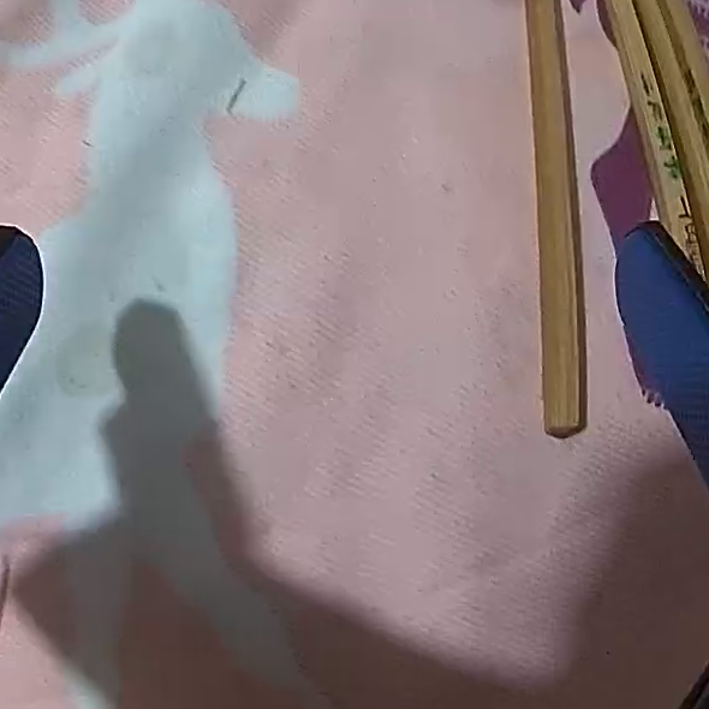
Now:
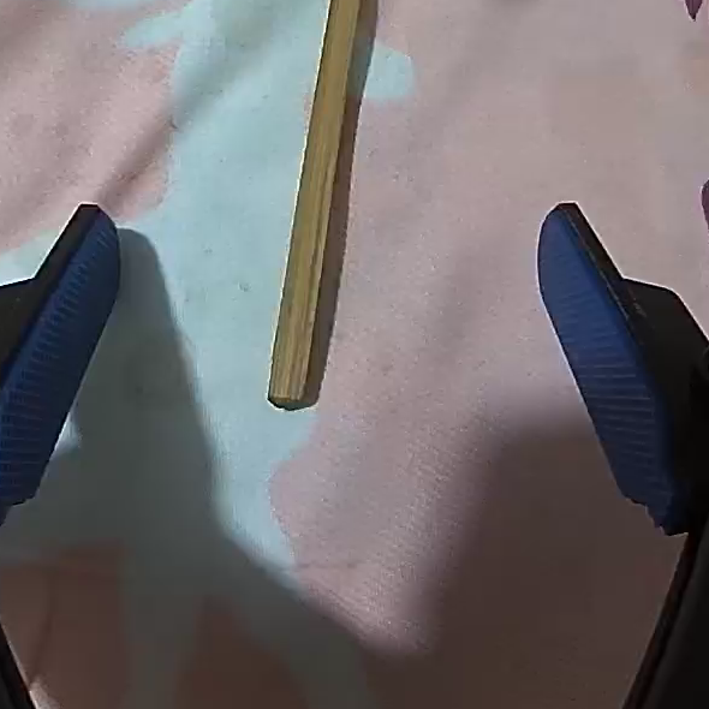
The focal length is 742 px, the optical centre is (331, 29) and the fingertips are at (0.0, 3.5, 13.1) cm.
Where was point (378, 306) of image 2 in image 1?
[275, 295]
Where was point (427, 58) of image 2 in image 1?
[314, 76]
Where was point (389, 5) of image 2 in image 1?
[279, 33]
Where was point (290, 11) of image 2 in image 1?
[190, 47]
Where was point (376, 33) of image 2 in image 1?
[267, 58]
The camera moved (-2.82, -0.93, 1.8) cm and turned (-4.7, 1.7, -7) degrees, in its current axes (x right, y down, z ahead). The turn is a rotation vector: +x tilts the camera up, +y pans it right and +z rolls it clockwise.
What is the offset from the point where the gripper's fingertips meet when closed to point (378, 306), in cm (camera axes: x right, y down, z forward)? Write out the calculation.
In image 1: (275, 295)
Lens distortion: large, but it has little effect on this depth
Without the rotation = (275, 295) rotated by (4.7, -1.7, 7) degrees = (227, 219)
Parallax in x = 227 - 378 = -151 px
Pixels from centre = 227 - 331 = -104 px
Depth = (focal length * move right - pixels from centre * move ahead) / parallax = (742 * (-2.82) - (-104) * 1.8) / (-151) = (-2092.44 - (-187.2)) / (-151) = -1905.24 / (-151) = 12.6 cm
Right of the camera: about 0.8 cm
Down from the camera: about 5.0 cm
Offset = (right, down, depth) - fingertips = (0.8, 5.0, 12.6) - (0.0, 3.5, 13.1) = (0.8, 1.5, -0.5) cm
Between the fingers? maybe
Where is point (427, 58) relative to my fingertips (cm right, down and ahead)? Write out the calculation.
In image 1: (314, 76)
Lens distortion: small
Without the rotation = (314, 76) rotated by (4.7, -1.7, 7) degrees = (290, 11)
Parallax in x = 290 - 427 = -137 px
Pixels from centre = 290 - 331 = -41 px
Depth = (focal length * move right - pixels from centre * move ahead) / parallax = (742 * (-2.82) - (-41) * 1.8) / (-137) = (-2092.44 - (-73.8)) / (-137) = -2018.64 / (-137) = 14.7 cm
Right of the camera = (x - centre x) * depth / focal length = (427 - 331) * 14.7 / 742 = 1.9 cm
Down from the camera = (y - centre y) * depth / focal length = (58 - 29) * 14.7 / 742 = 0.6 cm
Offset = (right, down, depth) - fingertips = (1.9, 0.6, 14.7) - (0.0, 3.5, 13.1) = (1.9, -2.9, 1.6) cm
Between the fingers? no
